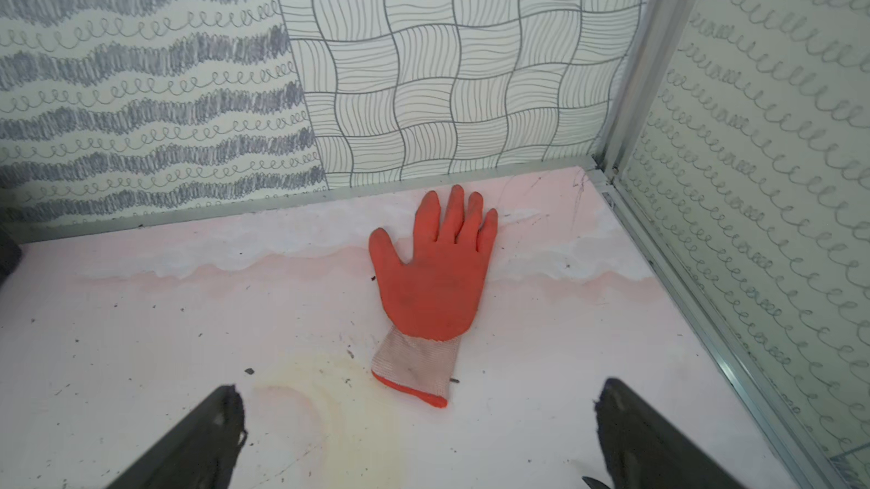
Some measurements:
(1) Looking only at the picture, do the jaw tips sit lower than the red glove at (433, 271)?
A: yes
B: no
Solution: A
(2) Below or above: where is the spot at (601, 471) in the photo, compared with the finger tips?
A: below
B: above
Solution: A
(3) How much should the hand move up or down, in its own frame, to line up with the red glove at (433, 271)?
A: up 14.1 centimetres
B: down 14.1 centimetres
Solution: B
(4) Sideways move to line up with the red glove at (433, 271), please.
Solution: right 1.8 centimetres
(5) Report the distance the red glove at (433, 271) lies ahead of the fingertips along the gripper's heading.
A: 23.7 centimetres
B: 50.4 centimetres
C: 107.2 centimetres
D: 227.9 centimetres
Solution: A
